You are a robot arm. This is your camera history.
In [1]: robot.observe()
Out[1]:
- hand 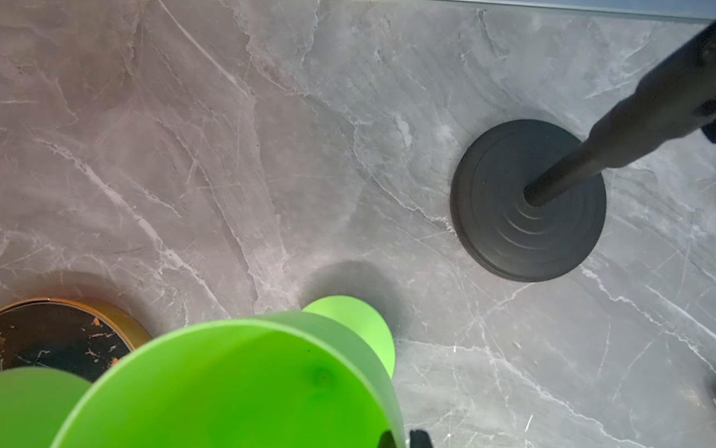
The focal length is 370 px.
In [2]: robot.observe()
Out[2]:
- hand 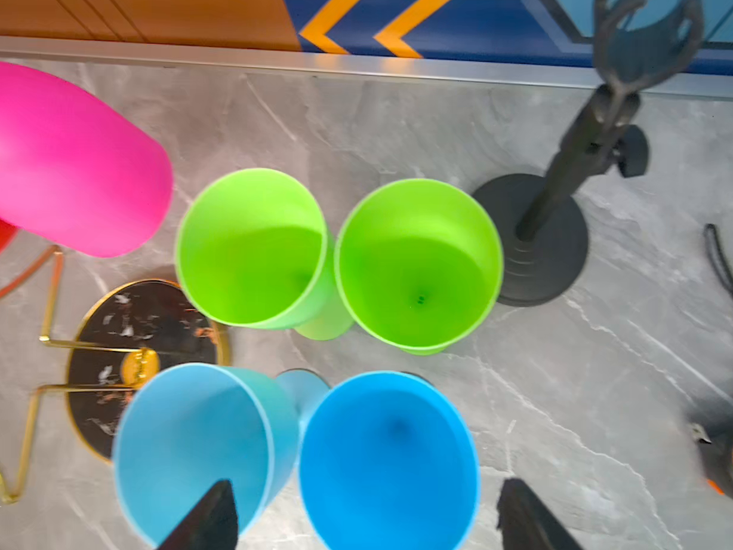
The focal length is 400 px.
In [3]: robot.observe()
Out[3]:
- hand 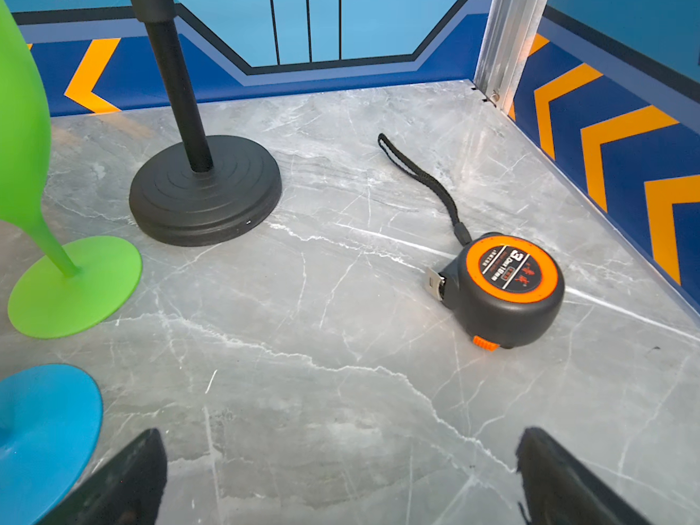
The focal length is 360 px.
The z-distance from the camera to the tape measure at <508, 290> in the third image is 18.2 cm.
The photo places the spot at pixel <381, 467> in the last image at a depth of 16.6 cm.
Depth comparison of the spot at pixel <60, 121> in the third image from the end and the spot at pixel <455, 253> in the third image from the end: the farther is the spot at pixel <60, 121> in the third image from the end.
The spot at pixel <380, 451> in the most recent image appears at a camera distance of 17.0 cm.
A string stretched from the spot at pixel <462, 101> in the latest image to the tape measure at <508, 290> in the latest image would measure 27.0 cm.
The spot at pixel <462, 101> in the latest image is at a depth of 38.2 cm.
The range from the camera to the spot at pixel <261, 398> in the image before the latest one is 20.0 cm.
